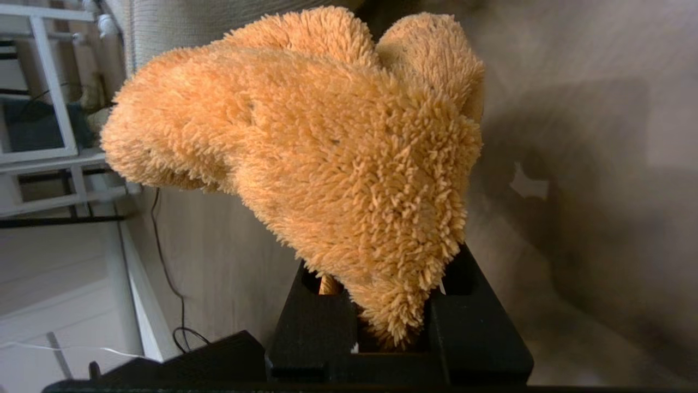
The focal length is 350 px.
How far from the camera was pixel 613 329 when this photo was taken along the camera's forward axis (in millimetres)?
148

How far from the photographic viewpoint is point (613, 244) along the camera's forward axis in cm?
14.5

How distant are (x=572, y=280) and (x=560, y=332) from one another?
0.03 meters

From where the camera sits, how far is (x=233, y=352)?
0.43m

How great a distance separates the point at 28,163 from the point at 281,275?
2.737ft

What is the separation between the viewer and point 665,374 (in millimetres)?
135

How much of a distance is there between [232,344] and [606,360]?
0.41 meters

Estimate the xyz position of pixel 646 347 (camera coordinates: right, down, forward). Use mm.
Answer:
(119, 60, 139)

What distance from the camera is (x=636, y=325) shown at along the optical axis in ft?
0.46

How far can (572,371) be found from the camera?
0.16m

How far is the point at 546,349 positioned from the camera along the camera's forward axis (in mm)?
170

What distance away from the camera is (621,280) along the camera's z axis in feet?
0.47

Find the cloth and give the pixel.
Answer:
(328, 153)

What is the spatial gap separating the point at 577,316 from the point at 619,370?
0.96 inches

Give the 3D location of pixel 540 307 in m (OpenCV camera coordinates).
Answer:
(0.093, 0.053, 0.171)
